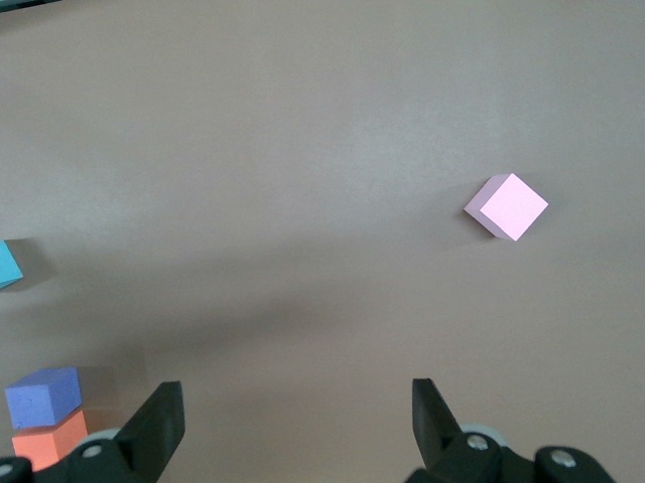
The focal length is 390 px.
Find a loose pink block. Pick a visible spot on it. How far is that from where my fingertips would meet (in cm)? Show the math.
Where the fingertips would meet: at (299, 384), depth ≈ 16.4 cm
Loose pink block: at (509, 206), depth ≈ 47.1 cm
Forward = object depth − fingertip depth = 47.1 − 16.4 = 30.7 cm
Right of the fingertips ≈ 23.4 cm
Down from the fingertips ≈ -10.4 cm
Straight-line distance = √(forward² + right² + down²) = √(30.7² + 23.4² + (-10.4)²) = 40.0 cm
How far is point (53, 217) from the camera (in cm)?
56.9
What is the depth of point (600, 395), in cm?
55.8
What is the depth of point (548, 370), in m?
0.56
